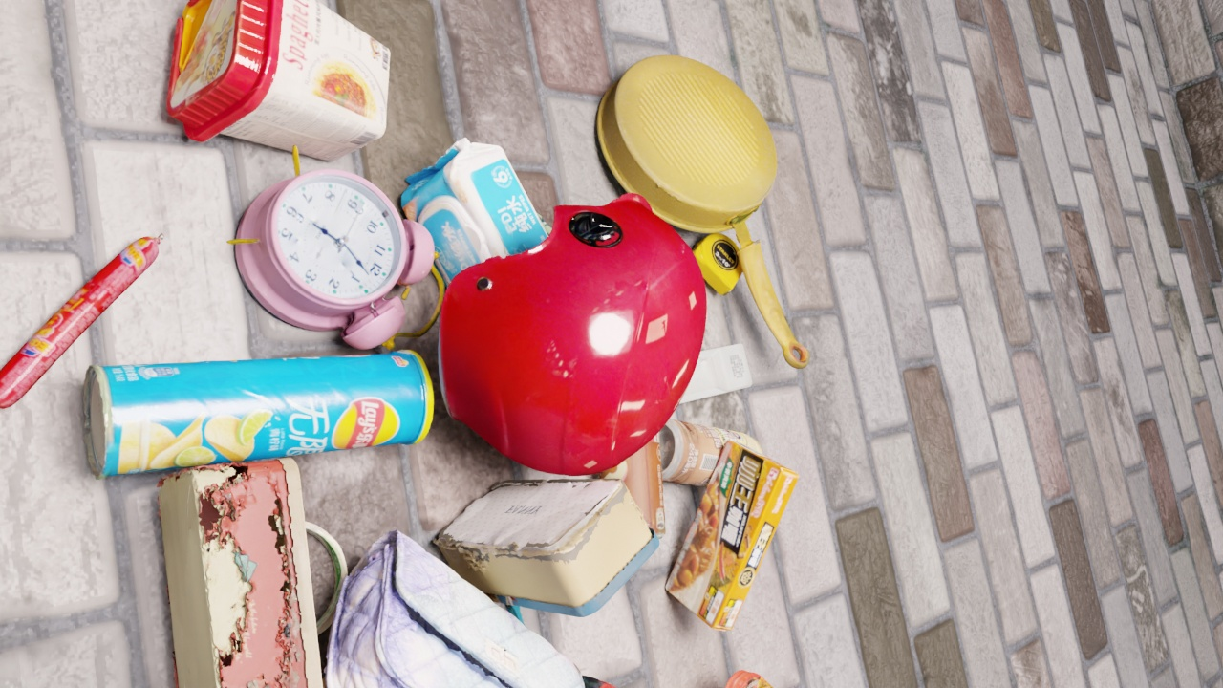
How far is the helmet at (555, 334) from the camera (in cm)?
66.8
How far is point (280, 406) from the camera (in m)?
0.554
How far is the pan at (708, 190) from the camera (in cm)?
90.7
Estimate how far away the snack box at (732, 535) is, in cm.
78.8
